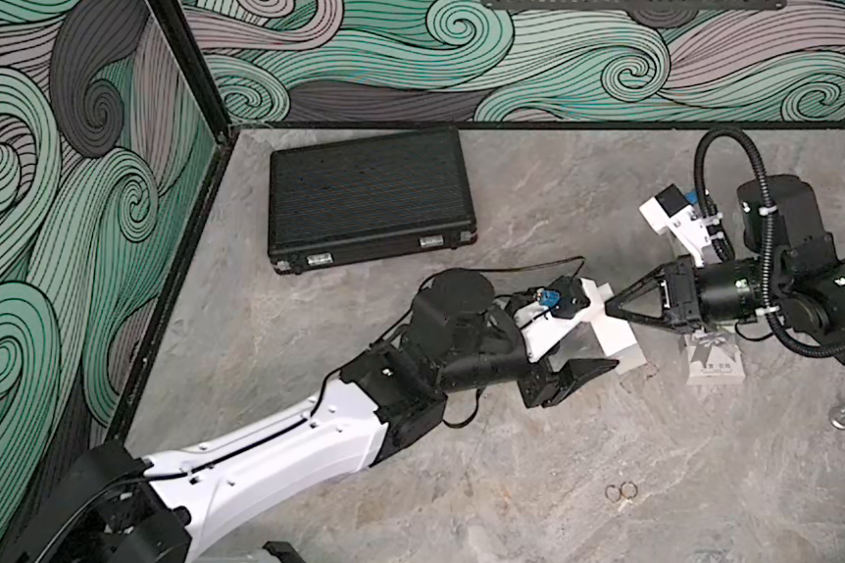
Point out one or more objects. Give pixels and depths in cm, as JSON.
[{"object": "black ribbed briefcase", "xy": [351, 200], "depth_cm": 104.8}]
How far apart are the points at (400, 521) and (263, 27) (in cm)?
75.8
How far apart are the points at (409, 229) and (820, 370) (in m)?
0.59
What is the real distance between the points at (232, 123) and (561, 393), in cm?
86.0
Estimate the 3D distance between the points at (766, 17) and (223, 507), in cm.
99.8
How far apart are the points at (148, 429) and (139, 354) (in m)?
0.15
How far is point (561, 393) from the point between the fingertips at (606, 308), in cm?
9.9
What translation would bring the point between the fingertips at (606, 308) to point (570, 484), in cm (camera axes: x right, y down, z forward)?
-3.1, 23.0, 11.5
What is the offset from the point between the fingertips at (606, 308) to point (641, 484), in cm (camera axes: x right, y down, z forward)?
5.5, 23.0, 11.5
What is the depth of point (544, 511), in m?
0.83
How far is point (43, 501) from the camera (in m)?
0.82
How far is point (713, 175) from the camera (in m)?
1.17
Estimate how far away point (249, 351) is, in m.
0.97
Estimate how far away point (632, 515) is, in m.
0.83
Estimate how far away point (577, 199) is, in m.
1.14
